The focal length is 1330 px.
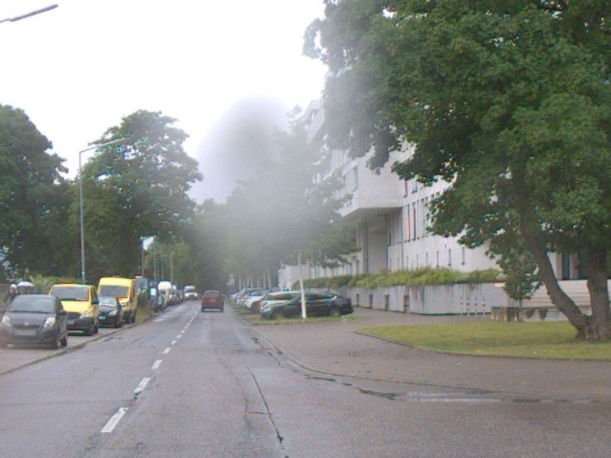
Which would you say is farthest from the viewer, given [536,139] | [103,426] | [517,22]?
[517,22]

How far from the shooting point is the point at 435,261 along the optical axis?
78.9m

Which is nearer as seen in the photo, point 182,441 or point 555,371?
point 182,441

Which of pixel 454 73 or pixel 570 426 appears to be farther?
pixel 454 73

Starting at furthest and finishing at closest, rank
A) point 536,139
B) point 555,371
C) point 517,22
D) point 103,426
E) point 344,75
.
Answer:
1. point 344,75
2. point 517,22
3. point 536,139
4. point 555,371
5. point 103,426

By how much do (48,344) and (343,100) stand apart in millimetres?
13154

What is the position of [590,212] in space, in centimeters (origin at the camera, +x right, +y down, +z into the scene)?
(581, -32, 2738)

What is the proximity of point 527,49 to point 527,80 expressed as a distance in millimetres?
970

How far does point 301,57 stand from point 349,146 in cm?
242

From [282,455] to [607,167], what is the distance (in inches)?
710

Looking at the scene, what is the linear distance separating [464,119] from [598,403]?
1458cm

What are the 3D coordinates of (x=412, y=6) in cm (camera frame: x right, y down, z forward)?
(236, -472, 2984)

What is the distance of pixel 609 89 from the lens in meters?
29.6

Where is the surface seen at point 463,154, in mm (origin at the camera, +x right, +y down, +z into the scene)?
(3667, -1627, 31098)

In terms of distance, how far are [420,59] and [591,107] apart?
148 inches

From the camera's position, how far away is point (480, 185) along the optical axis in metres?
28.8

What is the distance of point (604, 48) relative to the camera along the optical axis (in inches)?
1215

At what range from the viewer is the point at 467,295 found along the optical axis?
62.6 metres

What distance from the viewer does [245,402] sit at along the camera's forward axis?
60.1 feet

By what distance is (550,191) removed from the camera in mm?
31151

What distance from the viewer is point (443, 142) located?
3134cm

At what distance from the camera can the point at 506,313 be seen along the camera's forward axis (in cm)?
5143

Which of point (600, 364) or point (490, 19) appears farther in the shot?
point (490, 19)
